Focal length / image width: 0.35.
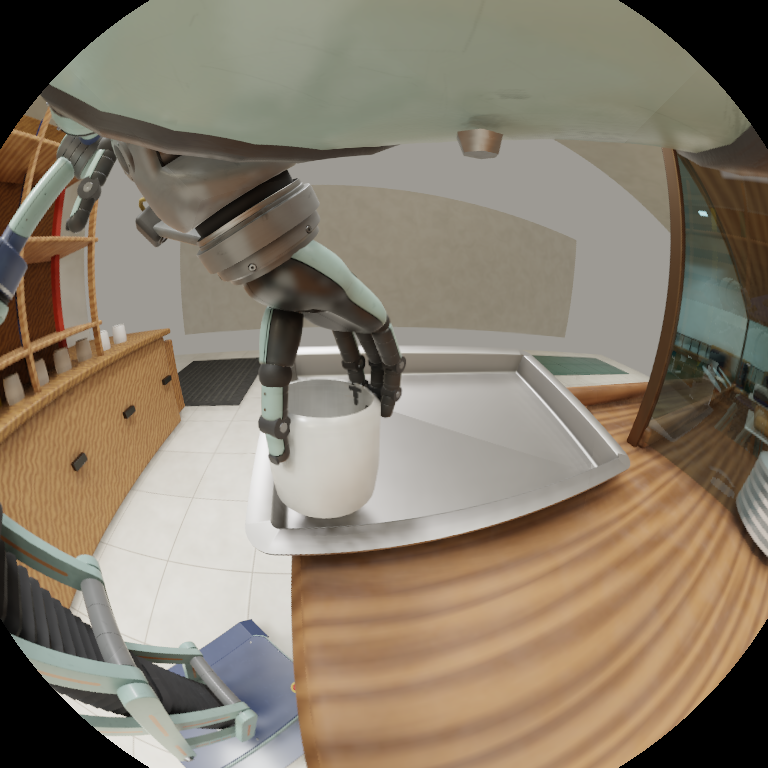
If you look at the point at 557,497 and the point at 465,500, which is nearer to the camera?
the point at 557,497

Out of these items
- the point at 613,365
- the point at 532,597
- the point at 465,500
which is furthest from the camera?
the point at 613,365

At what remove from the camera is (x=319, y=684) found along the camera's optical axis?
106 mm

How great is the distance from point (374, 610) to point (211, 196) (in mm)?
288

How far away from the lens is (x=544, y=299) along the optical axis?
7.410 metres

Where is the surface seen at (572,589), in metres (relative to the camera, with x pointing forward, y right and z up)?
(0.169, 0.189, -0.206)

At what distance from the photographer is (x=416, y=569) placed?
21.7 cm

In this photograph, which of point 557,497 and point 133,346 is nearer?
point 557,497

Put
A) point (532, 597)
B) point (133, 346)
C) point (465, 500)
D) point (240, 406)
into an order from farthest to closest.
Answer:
point (240, 406) > point (133, 346) > point (465, 500) > point (532, 597)

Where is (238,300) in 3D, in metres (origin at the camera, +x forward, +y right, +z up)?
(5.781, -3.568, 2.048)

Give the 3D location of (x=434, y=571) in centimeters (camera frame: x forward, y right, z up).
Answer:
(21.5, 4.9, -18.0)

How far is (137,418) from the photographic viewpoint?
4.583ft

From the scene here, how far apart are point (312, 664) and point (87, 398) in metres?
1.824

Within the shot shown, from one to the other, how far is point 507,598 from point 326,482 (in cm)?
20.2

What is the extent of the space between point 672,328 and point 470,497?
1.629ft

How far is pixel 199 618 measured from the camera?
0.657 metres

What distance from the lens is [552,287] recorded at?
23.957 feet

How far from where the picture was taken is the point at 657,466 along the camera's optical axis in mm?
321

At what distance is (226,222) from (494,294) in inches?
317.41

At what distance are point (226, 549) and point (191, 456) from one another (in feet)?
3.177

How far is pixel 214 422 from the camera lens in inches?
85.21

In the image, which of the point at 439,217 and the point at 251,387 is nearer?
the point at 251,387

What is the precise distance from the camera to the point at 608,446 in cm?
31.5
